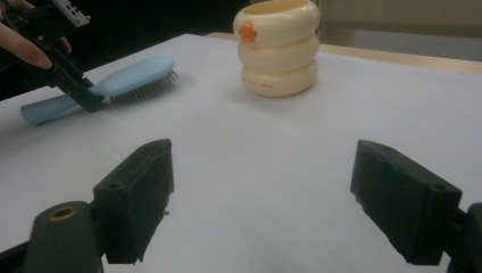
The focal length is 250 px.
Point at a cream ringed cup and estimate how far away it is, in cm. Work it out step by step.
Location: (279, 48)
Endpoints: (238, 48), (317, 48)
Span in the image = 317 − 238 = 79 px
Real span ≈ 9.7 cm
Distance from the camera = focal length × real span ÷ span in the image = 250 × 9.7 ÷ 79 = 30.7 cm
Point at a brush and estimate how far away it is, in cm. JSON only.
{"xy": [133, 74], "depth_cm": 35.0}
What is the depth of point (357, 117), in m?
0.264
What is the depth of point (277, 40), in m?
0.274
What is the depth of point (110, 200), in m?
0.062
